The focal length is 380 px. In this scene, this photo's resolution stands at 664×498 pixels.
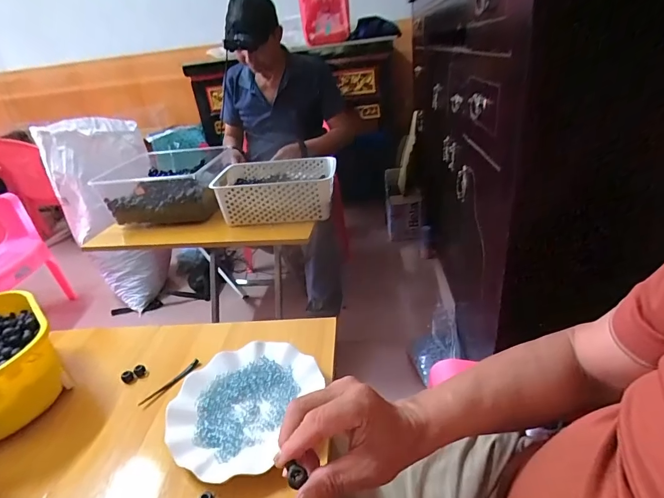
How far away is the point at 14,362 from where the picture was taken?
0.44 meters

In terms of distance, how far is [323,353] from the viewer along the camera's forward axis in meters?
0.62

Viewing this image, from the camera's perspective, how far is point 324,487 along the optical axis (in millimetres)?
275

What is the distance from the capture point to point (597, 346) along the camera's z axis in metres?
0.37

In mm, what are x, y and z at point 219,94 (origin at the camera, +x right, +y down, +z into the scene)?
(-531, -727, 1778)

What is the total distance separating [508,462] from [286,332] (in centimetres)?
35.0

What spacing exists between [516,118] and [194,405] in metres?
0.61

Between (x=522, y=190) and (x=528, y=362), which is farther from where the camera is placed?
(x=522, y=190)

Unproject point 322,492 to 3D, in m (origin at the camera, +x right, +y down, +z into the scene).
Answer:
(-0.007, 0.177, 0.275)

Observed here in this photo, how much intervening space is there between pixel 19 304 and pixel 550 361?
29.24 inches

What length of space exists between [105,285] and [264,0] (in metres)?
1.27

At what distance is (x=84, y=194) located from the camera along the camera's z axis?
1.48 metres

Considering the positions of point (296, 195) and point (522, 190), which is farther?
point (296, 195)

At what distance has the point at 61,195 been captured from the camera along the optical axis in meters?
1.49

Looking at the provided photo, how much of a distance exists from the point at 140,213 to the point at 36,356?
2.146ft

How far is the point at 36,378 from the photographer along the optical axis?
0.47 m

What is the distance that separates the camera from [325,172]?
3.638 ft

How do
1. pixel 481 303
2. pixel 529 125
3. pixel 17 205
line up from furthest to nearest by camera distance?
1. pixel 17 205
2. pixel 481 303
3. pixel 529 125

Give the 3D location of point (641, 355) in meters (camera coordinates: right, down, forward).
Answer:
(0.252, 0.087, 0.308)

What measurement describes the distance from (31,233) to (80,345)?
1339mm

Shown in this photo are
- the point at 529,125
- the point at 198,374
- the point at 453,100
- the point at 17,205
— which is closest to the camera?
the point at 198,374

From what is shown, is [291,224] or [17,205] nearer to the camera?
[291,224]

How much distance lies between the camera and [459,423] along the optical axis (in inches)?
14.00
